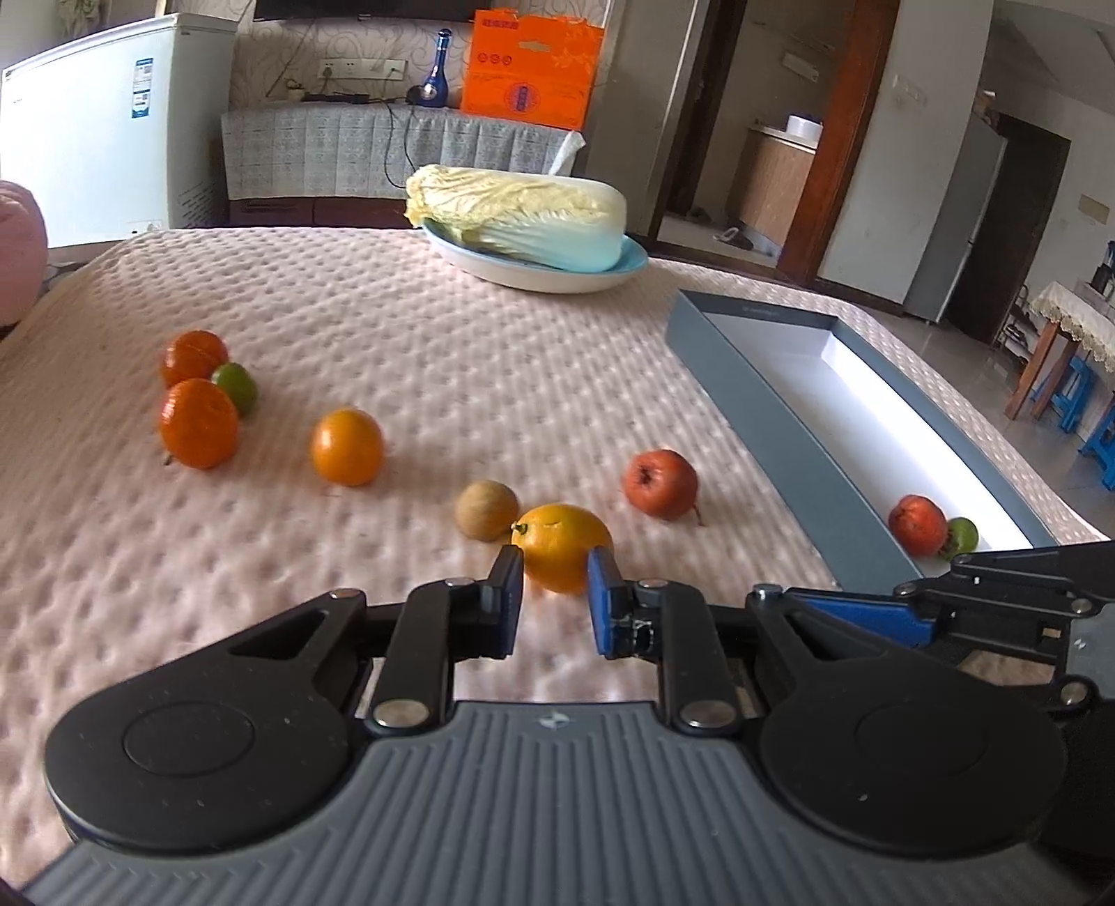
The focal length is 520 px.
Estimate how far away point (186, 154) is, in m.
1.20
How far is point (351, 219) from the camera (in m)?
1.58
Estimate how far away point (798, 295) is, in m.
0.60
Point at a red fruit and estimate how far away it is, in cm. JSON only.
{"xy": [660, 479], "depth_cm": 22.0}
